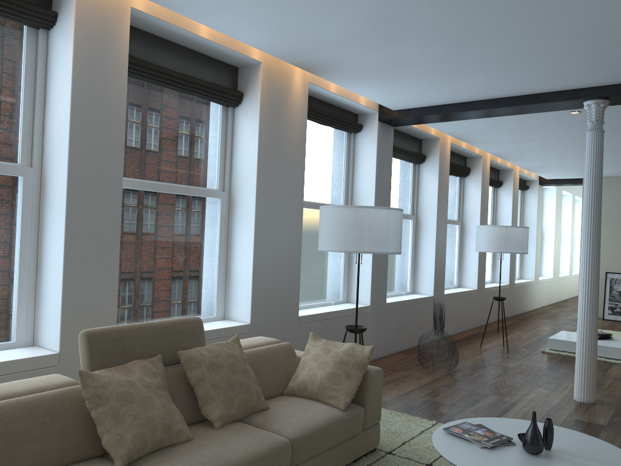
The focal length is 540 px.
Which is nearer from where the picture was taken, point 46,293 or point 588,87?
point 46,293

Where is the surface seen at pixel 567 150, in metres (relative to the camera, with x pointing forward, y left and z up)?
(8.45, -4.04, 1.30)

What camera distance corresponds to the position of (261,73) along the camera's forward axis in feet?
15.7

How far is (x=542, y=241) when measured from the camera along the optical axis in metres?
14.0

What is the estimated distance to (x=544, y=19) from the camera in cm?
362

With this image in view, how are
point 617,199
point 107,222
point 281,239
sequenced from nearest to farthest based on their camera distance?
point 107,222, point 281,239, point 617,199

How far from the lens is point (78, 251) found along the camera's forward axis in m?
3.45

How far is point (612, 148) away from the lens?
8179 millimetres

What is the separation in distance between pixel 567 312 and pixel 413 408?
29.4 feet

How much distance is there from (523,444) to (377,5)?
9.04 feet

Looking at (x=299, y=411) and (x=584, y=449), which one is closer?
(x=584, y=449)

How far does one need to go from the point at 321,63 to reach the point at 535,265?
9.52 meters

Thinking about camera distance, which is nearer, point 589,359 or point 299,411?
point 299,411

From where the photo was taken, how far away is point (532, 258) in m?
12.5

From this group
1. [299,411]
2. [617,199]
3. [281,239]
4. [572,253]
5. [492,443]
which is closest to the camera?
[492,443]

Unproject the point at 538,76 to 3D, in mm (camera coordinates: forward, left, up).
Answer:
(4844, -2051, 1406)

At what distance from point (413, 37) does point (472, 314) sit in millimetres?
6260

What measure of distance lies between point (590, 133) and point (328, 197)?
2.79 meters

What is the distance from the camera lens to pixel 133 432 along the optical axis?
2.52 m

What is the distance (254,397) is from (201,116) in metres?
2.58

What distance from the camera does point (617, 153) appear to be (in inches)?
338

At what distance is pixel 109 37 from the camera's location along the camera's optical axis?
3582mm

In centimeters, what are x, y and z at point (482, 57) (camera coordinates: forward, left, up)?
(440, -141, 144)
